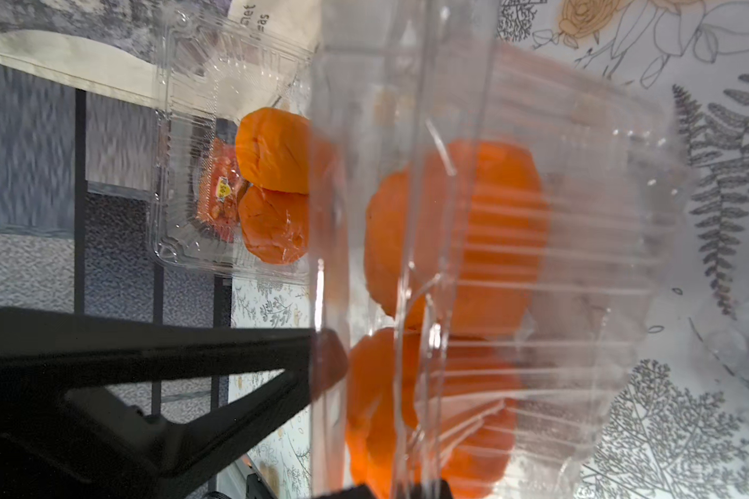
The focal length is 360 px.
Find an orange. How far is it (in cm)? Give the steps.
Location: (274, 214)
Edge pixels: (273, 190), (273, 264)
Size in pixels = 264 - 190 = 74 px
Real size: about 5.9 cm
Depth = focal length * real size / size in pixels = 360 * 5.9 / 74 = 28.7 cm
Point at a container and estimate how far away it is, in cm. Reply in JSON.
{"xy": [228, 71], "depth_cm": 41.3}
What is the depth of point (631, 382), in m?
0.14
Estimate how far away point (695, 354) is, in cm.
12.5
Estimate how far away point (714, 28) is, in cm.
12.2
